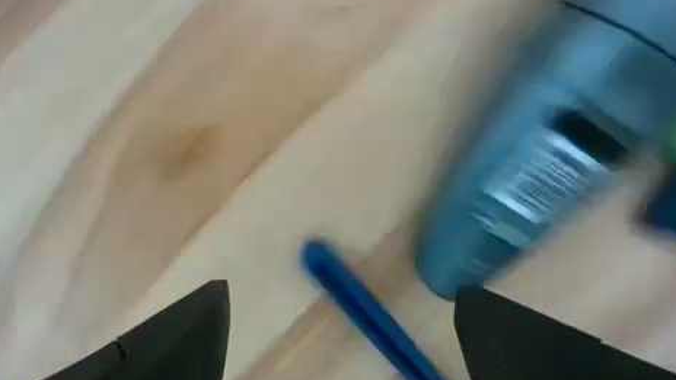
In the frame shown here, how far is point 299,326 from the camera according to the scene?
0.214m

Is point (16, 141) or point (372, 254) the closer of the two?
point (16, 141)

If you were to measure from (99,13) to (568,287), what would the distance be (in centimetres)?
25.5

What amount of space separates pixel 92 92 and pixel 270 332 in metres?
0.125

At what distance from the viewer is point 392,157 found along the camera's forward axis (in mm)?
195

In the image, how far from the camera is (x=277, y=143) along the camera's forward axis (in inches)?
6.94

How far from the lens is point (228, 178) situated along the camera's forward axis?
0.575ft

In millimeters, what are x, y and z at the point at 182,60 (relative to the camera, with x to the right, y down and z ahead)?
(-51, -43, 155)

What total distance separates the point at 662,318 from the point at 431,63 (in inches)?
9.50

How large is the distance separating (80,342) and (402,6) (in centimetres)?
18.0

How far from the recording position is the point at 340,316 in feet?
0.720

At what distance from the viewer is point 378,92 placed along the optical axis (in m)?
0.182

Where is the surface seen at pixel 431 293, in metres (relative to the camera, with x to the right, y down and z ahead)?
(0.046, 0.051, 0.233)

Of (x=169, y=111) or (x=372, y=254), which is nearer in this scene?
(x=169, y=111)

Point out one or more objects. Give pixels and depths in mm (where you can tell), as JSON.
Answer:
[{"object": "blue razor", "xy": [392, 347], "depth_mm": 232}, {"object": "grey bottle", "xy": [554, 172]}]

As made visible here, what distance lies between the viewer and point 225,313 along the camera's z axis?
99mm

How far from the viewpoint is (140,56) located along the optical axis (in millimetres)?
150
